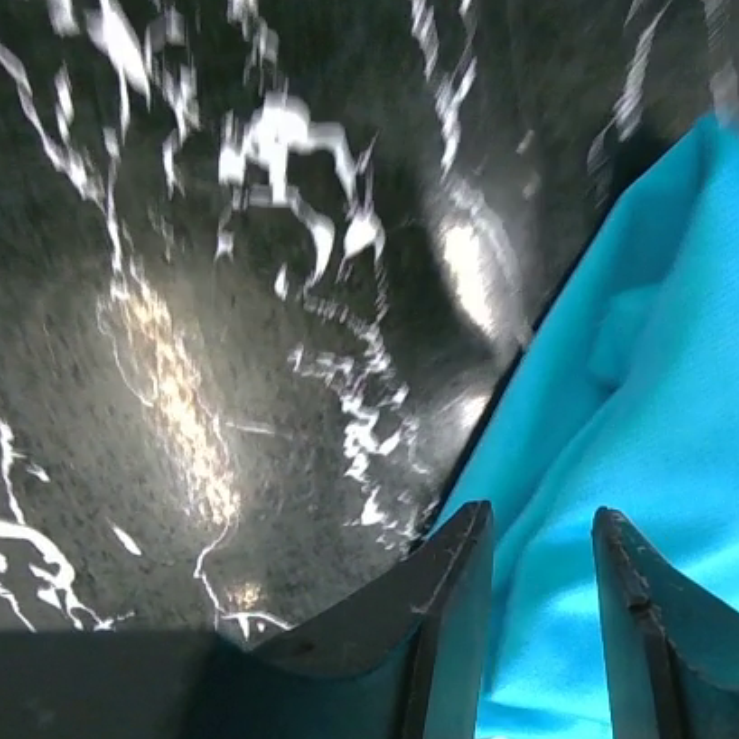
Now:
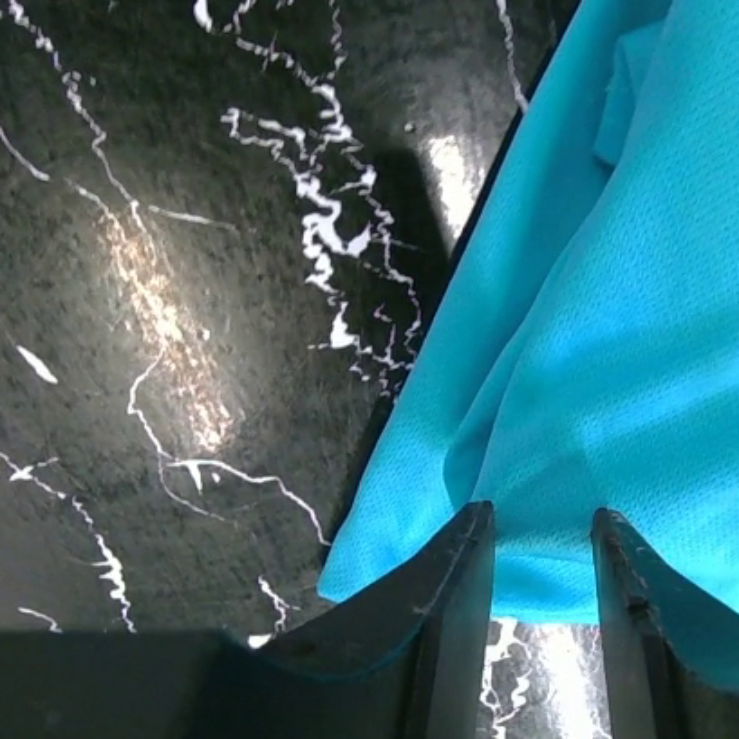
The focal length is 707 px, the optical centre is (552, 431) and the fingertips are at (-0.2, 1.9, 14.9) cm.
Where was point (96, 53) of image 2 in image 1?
[198, 317]
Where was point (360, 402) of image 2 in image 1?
[384, 565]
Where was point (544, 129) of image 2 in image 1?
[550, 350]
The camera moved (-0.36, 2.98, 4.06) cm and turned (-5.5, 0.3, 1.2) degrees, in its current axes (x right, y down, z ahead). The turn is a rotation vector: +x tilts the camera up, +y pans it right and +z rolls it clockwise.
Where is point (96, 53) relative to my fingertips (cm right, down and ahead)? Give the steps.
Match in image 1: (198, 317)
Lens distortion: small
Without the rotation = (198, 317) rotated by (5.5, -0.3, -1.2) degrees = (183, 253)
Disparity in y = 253 − 53 = 200 px
Pixels from centre = 253 − 431 = -178 px
Depth = (focal length × move down − pixels from centre × move ahead) ÷ disparity = (707 × 2.98 − (-178) × 4.06) ÷ 200 = (2106.86 − (-722.68)) ÷ 200 = 2829.54 ÷ 200 = 14.1 cm
Right of the camera ≈ -9.2 cm
Down from the camera ≈ -7.6 cm
Offset = (right, down, depth) − fingertips = (-9.2, -7.6, 14.1) − (-0.2, 1.9, 14.9) = (-9.0, -9.5, -0.8) cm
Would the fingertips close on that exact spot? no
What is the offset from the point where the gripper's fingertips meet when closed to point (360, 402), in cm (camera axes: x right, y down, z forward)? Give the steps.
Match in image 1: (384, 565)
Lens distortion: small
Without the rotation = (384, 565) rotated by (5.5, -0.3, -1.2) degrees = (385, 499)
Disparity in y = 499 − 402 = 97 px
Pixels from centre = 499 − 431 = 68 px
Depth = (focal length × move down − pixels from centre × move ahead) ÷ disparity = (707 × 2.98 − 68 × 4.06) ÷ 97 = (2106.86 − 276.08) ÷ 97 = 1830.78 ÷ 97 = 18.9 cm
Right of the camera = (x − centre x) × depth ÷ focal length = (360 − 552) × 18.9 ÷ 707 = -5.1 cm
Down from the camera = (y − centre y) × depth ÷ focal length = (402 − 431) × 18.9 ÷ 707 = -0.8 cm
Offset = (right, down, depth) − fingertips = (-5.1, -0.8, 18.9) − (-0.2, 1.9, 14.9) = (-4.9, -2.7, 4.0) cm
Would the fingertips close on that exact spot? no
